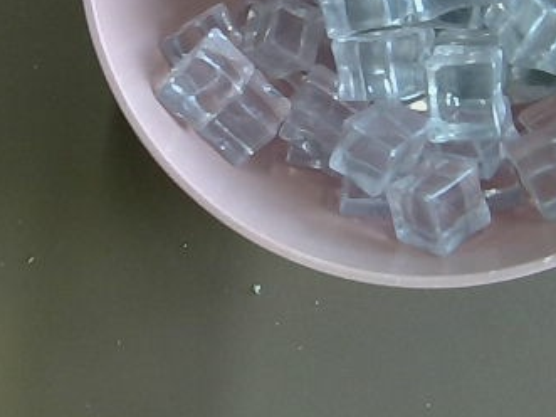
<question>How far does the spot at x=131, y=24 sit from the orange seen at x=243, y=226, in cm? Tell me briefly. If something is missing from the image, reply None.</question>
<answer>None</answer>
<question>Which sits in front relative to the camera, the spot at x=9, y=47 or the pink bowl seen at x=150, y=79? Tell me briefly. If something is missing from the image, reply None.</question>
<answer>Closer: the pink bowl seen at x=150, y=79</answer>
